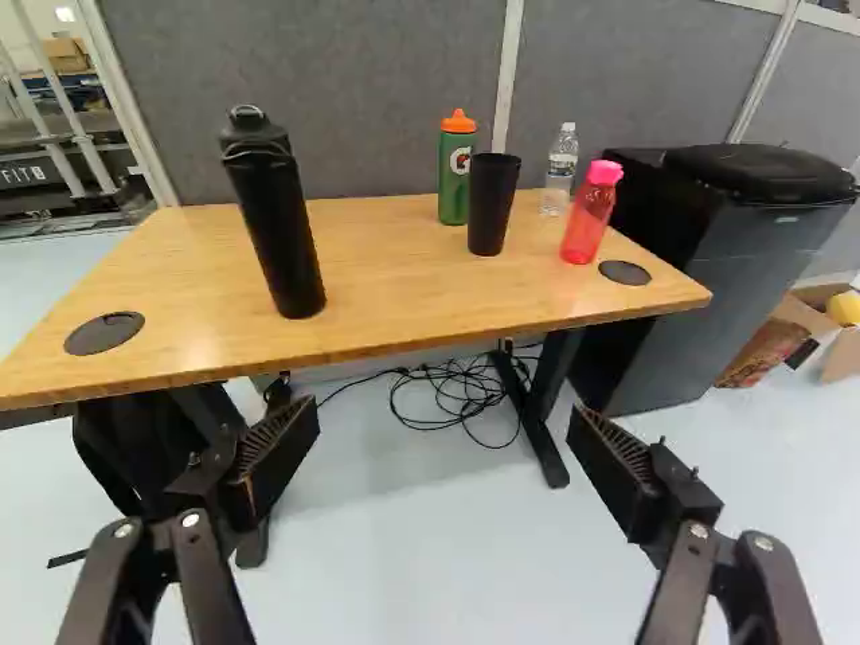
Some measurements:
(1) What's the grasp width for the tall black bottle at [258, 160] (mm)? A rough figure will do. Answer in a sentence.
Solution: To grasp the tall black bottle at [258, 160], the gripper must open about 71 millimeters.
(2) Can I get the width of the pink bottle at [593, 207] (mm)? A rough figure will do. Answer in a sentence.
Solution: The breadth of the pink bottle at [593, 207] is about 65 millimeters.
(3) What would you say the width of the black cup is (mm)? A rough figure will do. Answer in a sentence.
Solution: To fit around the black cup, the fingers should spread 72 millimeters.
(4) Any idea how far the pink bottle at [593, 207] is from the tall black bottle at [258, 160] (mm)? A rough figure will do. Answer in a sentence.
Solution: The Euclidean distance from the pink bottle at [593, 207] to the tall black bottle at [258, 160] measures 508 millimeters.
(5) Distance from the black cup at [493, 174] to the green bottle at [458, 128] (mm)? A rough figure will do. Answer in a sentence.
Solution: The black cup at [493, 174] lies at a distance from the green bottle at [458, 128] of about 171 millimeters.
